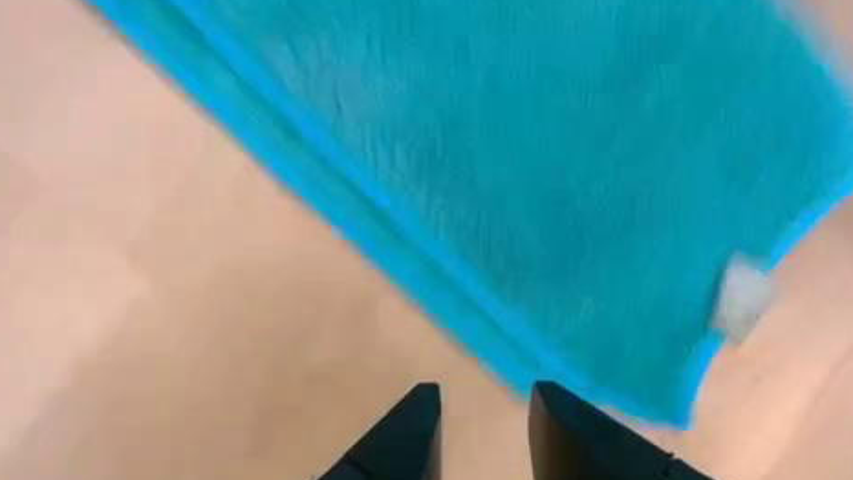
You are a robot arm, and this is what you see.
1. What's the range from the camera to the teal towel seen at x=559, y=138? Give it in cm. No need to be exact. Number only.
17
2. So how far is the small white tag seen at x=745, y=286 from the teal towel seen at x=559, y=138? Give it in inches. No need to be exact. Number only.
3
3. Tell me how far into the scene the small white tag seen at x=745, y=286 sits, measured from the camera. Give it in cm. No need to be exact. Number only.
19
